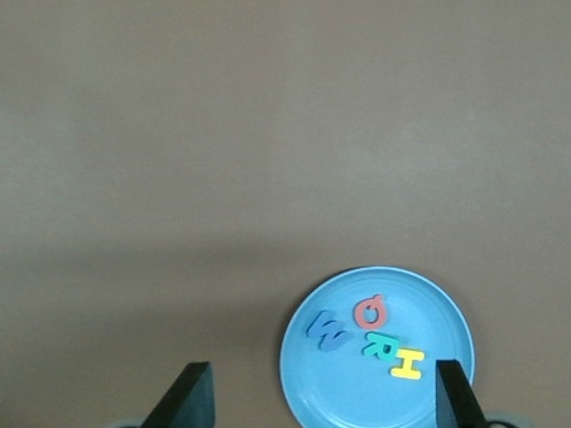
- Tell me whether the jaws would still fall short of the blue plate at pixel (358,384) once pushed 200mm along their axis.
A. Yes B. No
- A
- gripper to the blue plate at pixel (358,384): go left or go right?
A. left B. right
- B
